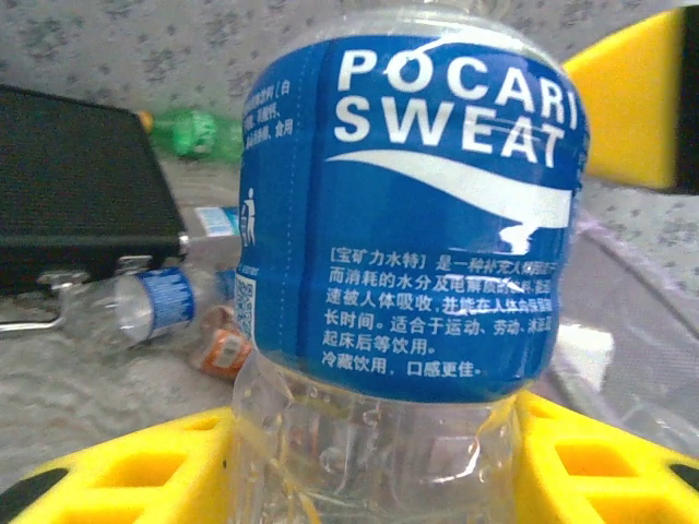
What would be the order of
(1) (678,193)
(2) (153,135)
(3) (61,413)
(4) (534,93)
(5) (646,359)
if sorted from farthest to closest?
(2) (153,135) > (5) (646,359) > (3) (61,413) > (1) (678,193) > (4) (534,93)

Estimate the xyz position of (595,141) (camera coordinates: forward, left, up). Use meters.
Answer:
(0.140, -0.080, 0.040)

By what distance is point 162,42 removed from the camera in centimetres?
48.7

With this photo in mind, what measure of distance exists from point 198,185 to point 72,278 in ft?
0.798

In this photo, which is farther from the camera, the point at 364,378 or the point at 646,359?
the point at 646,359

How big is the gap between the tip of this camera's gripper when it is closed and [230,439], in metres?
0.030

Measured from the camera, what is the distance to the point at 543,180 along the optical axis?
0.190 ft

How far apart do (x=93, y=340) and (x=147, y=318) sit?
0.048 m

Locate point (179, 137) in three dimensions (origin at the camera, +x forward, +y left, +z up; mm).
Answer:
(545, 224, 161)

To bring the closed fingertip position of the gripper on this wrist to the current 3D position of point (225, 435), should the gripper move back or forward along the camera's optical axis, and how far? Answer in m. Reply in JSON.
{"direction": "back", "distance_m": 0.019}

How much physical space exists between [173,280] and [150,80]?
29.2 cm

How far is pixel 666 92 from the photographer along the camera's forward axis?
0.140m

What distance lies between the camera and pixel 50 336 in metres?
0.339

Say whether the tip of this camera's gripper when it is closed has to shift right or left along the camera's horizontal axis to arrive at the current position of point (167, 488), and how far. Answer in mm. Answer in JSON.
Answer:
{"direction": "left", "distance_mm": 27}

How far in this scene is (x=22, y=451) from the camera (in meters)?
0.283

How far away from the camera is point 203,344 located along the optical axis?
368 millimetres

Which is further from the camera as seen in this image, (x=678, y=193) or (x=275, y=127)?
(x=678, y=193)

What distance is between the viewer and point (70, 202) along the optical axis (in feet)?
1.163

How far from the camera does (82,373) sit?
335 mm

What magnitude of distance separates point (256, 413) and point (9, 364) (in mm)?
345

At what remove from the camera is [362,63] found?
0.056 m

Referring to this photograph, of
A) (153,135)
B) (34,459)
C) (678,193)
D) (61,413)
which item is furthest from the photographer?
(153,135)

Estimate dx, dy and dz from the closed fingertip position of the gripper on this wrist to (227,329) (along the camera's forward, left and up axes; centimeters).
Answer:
(26.7, 10.8, -2.1)

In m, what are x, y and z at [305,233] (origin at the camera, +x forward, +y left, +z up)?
(0.061, 0.007, 0.004)

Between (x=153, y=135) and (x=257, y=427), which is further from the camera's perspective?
(x=153, y=135)

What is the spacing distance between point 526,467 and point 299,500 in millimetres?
34

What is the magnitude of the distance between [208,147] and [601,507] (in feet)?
1.935
